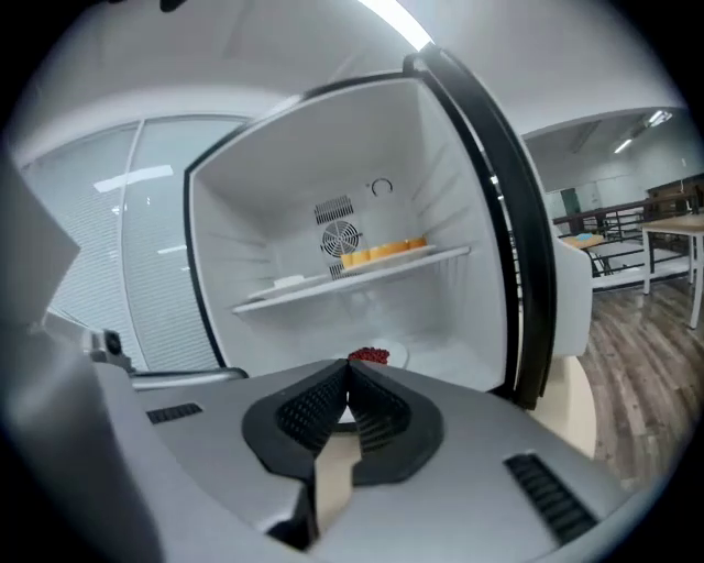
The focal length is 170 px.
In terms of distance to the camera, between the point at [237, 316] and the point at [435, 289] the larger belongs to the point at [435, 289].
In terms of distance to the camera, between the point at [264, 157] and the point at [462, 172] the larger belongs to the point at [264, 157].
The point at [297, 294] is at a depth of 212 mm.
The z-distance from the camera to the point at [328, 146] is 239 mm.
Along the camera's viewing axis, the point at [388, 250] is 219 mm out.
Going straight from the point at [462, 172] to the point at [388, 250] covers 131 mm.
